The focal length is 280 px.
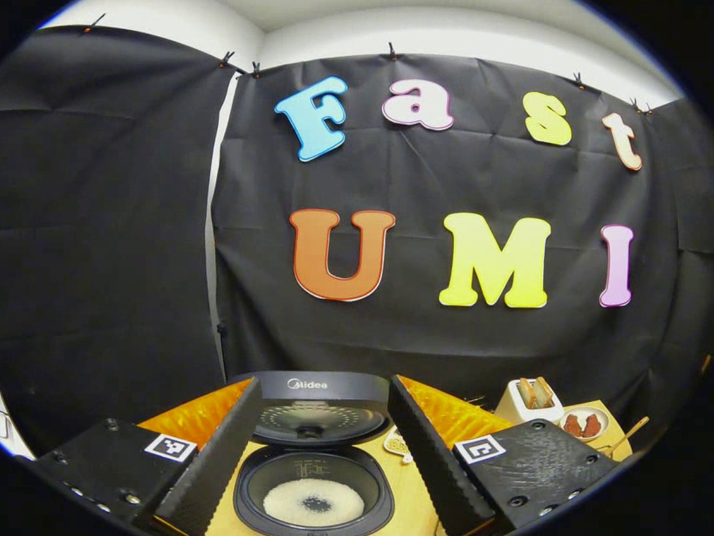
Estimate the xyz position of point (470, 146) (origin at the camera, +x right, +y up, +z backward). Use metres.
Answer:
(0.376, 0.439, -0.751)

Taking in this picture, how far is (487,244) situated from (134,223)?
1.07 metres

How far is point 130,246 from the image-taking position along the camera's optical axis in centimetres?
59.5

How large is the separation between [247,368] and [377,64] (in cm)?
138.6

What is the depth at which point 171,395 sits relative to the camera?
68.8 centimetres

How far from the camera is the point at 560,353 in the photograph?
2.274 feet

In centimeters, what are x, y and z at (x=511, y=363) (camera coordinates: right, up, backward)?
(50.3, -35.1, -73.6)

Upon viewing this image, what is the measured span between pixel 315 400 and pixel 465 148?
874mm

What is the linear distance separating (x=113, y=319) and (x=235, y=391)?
2.518ft

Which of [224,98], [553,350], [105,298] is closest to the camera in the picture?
[105,298]

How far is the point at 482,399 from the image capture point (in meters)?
0.75

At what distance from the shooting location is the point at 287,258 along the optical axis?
2.770ft

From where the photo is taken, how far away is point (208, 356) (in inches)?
33.42

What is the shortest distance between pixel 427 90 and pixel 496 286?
78.4cm

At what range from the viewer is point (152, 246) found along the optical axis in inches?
26.09

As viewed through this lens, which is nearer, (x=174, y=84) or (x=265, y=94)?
(x=174, y=84)

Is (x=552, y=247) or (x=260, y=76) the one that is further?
(x=260, y=76)

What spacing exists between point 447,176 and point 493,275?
1.217ft

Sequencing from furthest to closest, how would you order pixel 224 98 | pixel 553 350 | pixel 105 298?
pixel 224 98 → pixel 553 350 → pixel 105 298

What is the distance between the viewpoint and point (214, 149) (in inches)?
32.92

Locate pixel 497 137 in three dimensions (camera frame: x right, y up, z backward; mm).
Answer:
(481, 489, -733)

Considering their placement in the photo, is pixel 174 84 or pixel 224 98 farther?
pixel 224 98

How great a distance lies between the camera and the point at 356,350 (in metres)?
0.82
